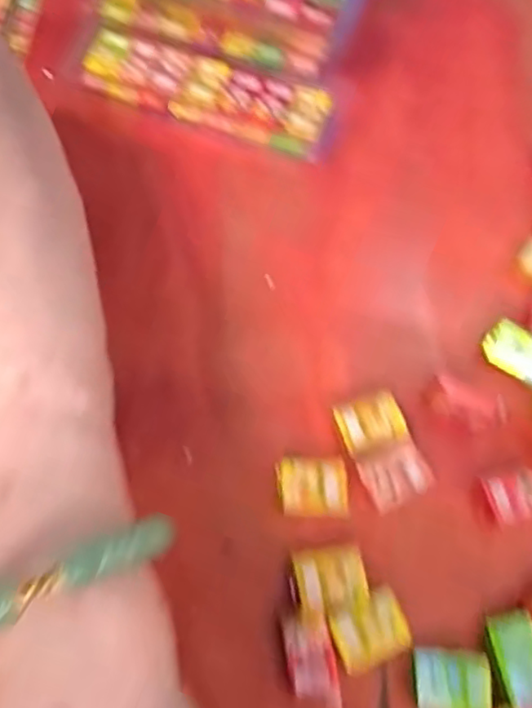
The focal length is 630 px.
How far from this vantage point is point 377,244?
0.293 metres

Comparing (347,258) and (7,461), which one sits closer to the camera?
(7,461)

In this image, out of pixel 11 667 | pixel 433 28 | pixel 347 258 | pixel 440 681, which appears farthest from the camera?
pixel 433 28

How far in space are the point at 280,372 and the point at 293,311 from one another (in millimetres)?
29

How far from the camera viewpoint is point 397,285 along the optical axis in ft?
0.945

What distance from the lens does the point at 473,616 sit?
24.5 cm

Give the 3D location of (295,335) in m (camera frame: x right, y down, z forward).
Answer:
(0.012, -0.009, 0.275)

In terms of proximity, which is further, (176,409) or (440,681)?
(176,409)

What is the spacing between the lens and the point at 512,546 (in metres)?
0.251

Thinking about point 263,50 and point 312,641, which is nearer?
point 312,641

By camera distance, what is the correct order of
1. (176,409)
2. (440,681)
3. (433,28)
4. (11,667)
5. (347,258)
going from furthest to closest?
1. (433,28)
2. (347,258)
3. (176,409)
4. (440,681)
5. (11,667)

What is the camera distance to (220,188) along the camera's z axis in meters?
0.295

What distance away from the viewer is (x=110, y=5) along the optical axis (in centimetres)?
31.3

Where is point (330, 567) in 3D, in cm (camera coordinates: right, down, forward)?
(2.2, 7.5, 24.1)

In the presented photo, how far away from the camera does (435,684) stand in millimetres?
231

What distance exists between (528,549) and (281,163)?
194mm

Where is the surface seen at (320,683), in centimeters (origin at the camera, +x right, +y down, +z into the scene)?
(1.7, 10.9, 22.9)

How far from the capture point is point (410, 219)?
29.9 cm

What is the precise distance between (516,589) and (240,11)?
27.8 cm

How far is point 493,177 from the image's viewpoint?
0.307 metres

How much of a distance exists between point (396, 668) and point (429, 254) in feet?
0.546

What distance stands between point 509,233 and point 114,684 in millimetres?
245

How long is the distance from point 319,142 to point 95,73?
0.116m
